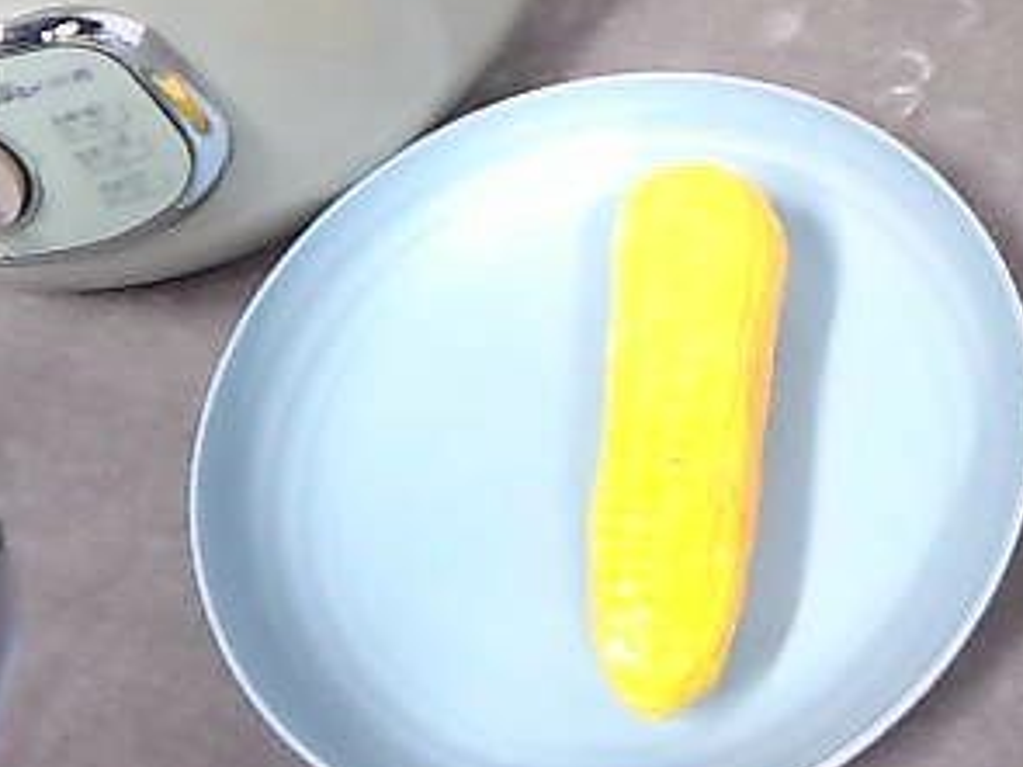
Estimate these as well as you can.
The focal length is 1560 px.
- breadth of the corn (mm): 37
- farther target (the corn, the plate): plate
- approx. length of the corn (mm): 129
